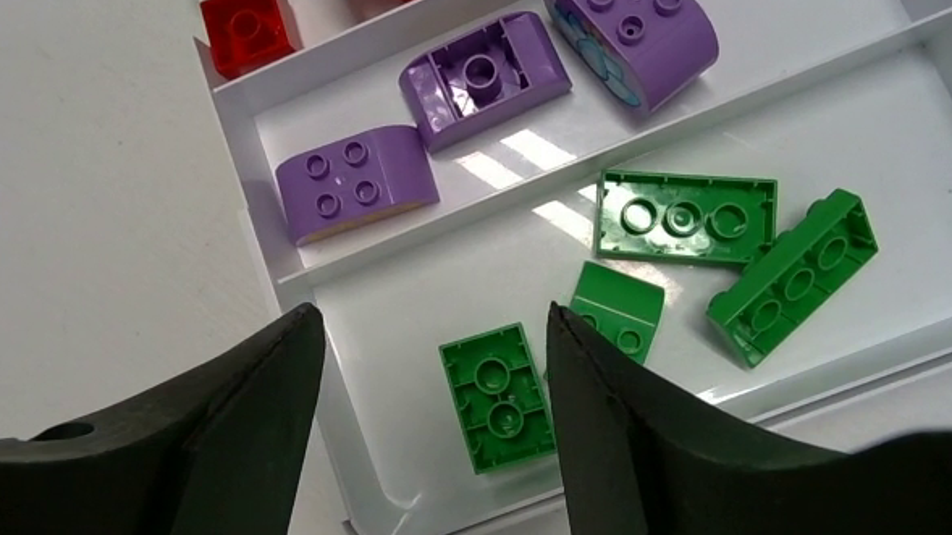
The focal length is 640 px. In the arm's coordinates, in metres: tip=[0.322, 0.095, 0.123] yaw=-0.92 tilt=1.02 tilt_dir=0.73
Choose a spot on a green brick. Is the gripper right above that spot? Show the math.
Green brick: pixel (810, 261)
Where the gripper would land: (478, 326)
Gap right in the image: about 0.120 m
Gap up in the image: about 0.023 m
Image right, in the arm's axes = (cos(yaw), sin(yaw)) = (cos(-0.92), sin(-0.92)) = (0.606, -0.796)
Image up, in the arm's axes = (-sin(yaw), cos(yaw)) = (0.796, 0.606)
Move = gap right * image right + gap up * image up = 0.120 * (0.606, -0.796) + 0.023 * (0.796, 0.606) = (0.091, -0.082) m
New position = tip + move = (0.322, 0.095) + (0.091, -0.082) = (0.413, 0.013) m
Distance to move = sqrt(0.091^2 + (-0.082)^2) = 0.122 m
Lined up (within 0.02 m)? 0.122 >= 0.02, so no
